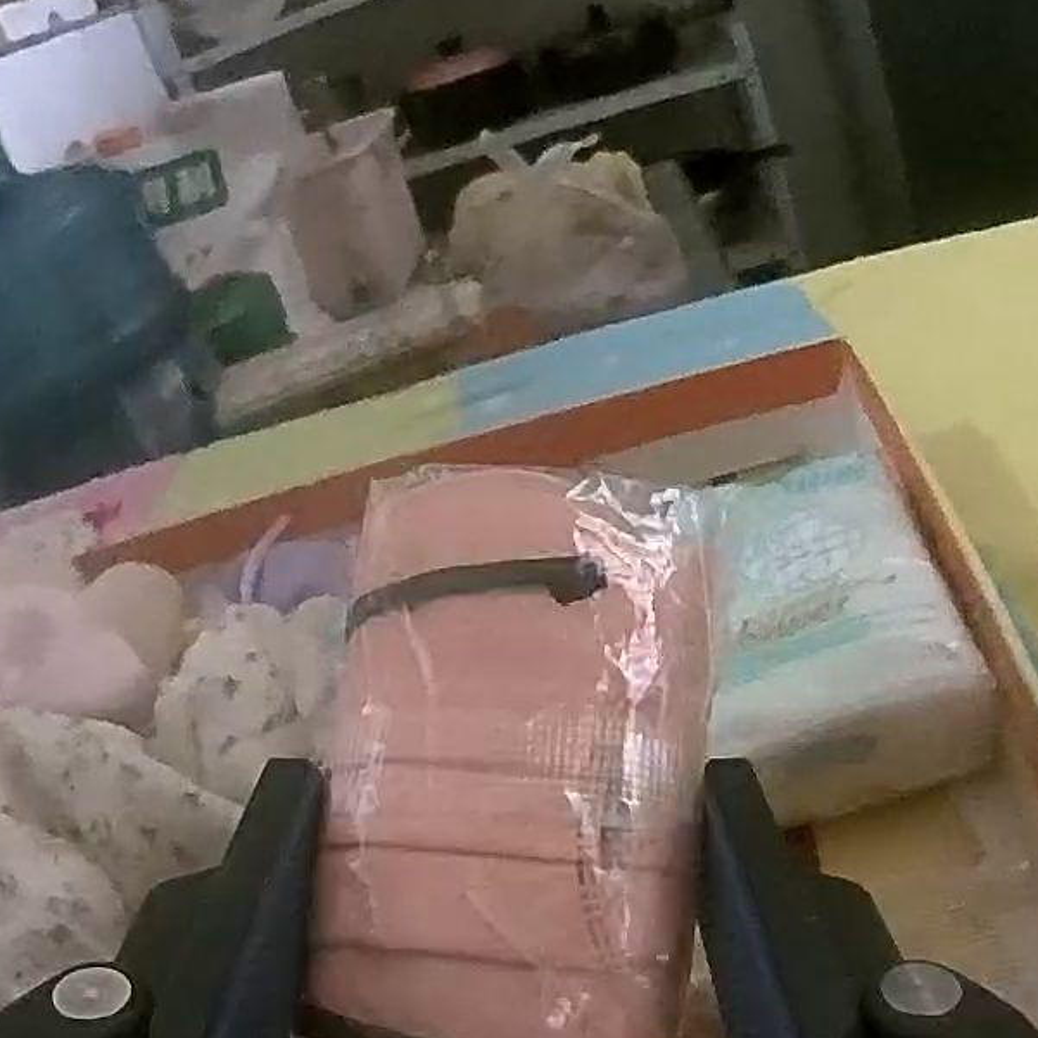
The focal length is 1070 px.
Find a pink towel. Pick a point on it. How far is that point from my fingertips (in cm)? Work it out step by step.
Where the fingertips would meet: pixel (526, 803), depth ≈ 12.9 cm
Pink towel: pixel (515, 752), depth ≈ 10.9 cm
Ahead = object depth - fingertip depth = 10.9 - 12.9 = -2.0 cm
Right of the fingertips ≈ -0.1 cm
Down from the fingertips ≈ -1.1 cm
Straight-line distance = √(ahead² + right² + down²) = √((-2.0)² + (-0.1)² + (-1.1)²) = 2.3 cm
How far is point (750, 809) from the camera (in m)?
0.105
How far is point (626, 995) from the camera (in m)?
0.097
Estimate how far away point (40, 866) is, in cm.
12.2
